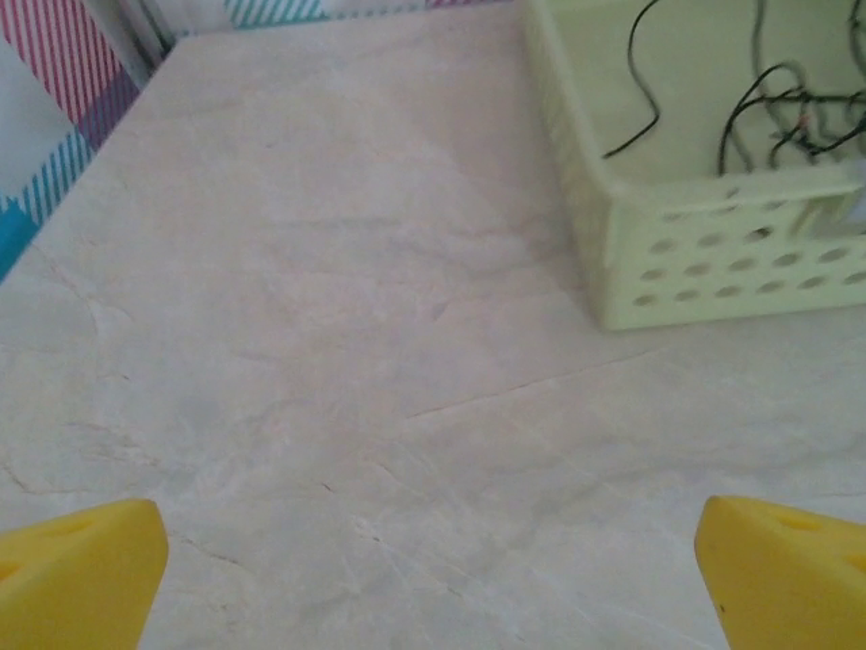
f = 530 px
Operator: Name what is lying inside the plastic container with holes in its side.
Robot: thin black wires
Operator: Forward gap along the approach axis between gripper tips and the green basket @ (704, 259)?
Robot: around 3.9 in
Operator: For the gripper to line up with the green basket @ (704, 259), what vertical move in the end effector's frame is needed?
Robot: 0.6 in up
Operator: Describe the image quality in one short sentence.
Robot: The image is slightly blurry and grainy, with soft, muted lighting.
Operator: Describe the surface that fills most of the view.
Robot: a pale, marble-patterned surface
